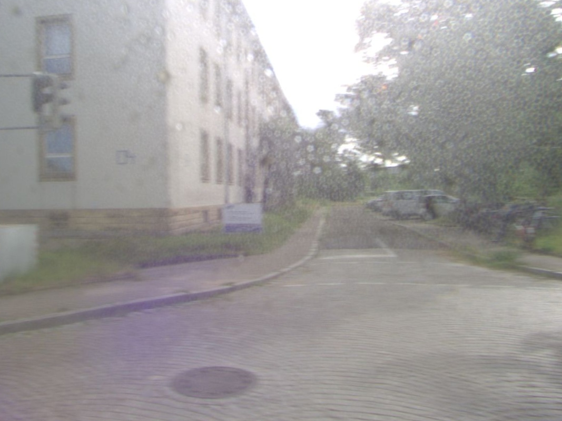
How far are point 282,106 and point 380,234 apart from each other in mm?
39697

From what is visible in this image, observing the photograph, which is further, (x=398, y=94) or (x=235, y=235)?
(x=398, y=94)

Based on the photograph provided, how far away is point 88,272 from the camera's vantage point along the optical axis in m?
9.04

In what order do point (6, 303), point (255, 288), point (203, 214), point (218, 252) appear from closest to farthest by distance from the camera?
point (6, 303)
point (255, 288)
point (218, 252)
point (203, 214)

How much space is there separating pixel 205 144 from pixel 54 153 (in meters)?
7.15

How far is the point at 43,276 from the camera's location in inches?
339

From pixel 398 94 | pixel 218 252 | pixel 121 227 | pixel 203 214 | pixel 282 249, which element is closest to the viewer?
pixel 218 252

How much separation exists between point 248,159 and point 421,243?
60.9 feet

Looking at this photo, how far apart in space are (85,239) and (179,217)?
344 cm

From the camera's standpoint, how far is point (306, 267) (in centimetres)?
1212

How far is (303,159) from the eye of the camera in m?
35.4

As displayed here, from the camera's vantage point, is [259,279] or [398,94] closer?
[259,279]

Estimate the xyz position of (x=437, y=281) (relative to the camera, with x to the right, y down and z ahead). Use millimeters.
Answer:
(2787, 1234, 9690)

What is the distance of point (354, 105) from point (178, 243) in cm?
1291

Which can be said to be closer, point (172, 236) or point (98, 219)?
point (172, 236)

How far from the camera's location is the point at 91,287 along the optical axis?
333 inches

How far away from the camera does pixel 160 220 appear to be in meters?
17.5

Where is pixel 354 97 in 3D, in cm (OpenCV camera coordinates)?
(347, -527, 2551)

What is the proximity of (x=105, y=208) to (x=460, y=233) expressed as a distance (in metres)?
13.5

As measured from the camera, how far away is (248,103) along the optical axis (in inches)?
1379

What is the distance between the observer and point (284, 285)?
9.67 meters

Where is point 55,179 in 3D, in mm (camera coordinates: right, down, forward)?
(-8142, -1060, 17847)

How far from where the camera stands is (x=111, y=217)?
17676 millimetres
